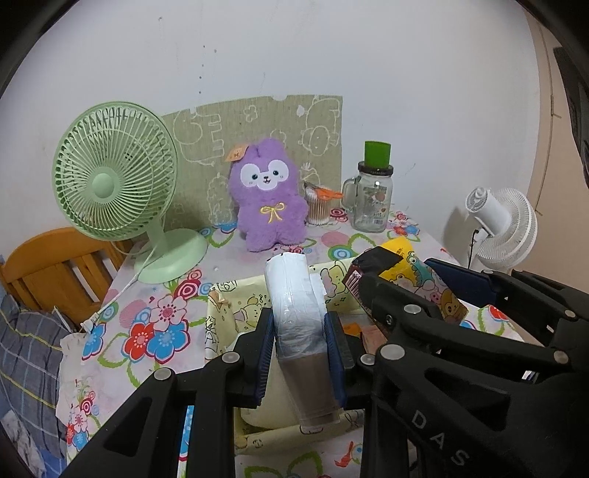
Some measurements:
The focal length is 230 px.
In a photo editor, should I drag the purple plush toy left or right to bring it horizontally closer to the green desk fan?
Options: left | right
left
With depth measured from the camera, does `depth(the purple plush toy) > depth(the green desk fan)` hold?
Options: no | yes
yes
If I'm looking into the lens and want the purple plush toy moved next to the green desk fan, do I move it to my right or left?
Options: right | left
right
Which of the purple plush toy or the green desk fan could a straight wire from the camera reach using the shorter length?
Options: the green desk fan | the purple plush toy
the green desk fan
